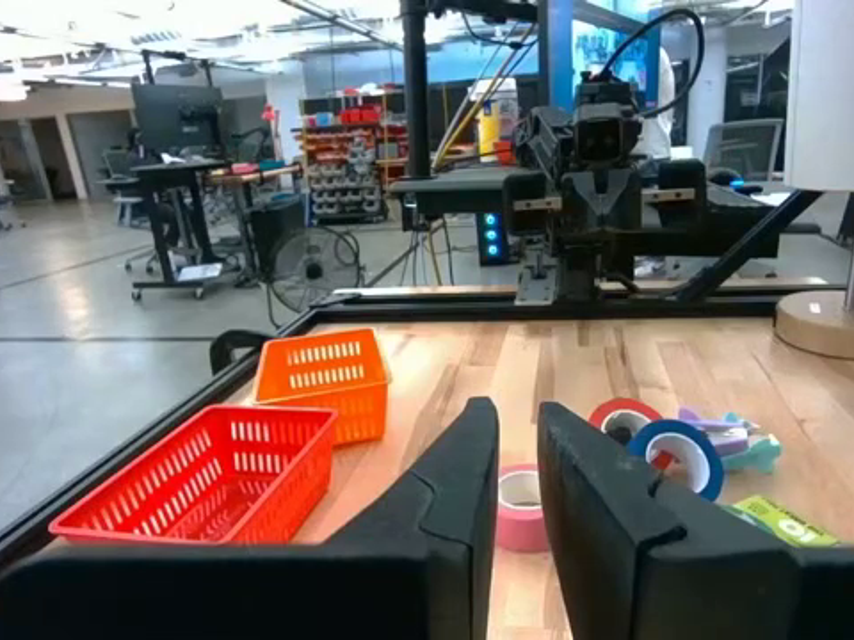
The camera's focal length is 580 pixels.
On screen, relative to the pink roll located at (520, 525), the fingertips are higher.
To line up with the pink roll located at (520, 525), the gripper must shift right.
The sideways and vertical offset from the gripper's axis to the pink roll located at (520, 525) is 1.0 in right and 7.9 in down.
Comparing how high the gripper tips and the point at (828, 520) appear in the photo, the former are higher.
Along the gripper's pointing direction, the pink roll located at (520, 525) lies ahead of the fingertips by 8.6 in.
